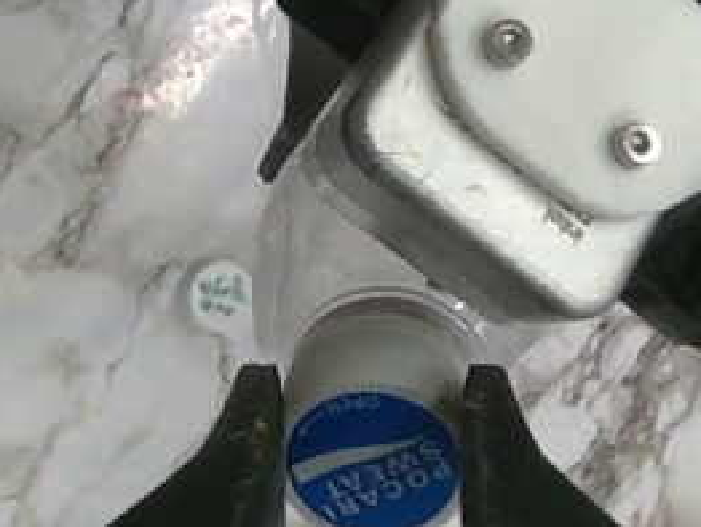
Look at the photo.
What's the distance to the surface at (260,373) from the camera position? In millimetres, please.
Depth: 144 millimetres.
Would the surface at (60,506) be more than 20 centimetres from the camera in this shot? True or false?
True
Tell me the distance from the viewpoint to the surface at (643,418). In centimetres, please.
It's about 55.6 centimetres away.
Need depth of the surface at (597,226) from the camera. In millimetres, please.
It's roughly 126 millimetres from the lens.
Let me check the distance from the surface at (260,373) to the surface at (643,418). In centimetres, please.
Approximately 45.0 centimetres.
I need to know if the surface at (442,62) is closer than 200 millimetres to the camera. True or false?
True
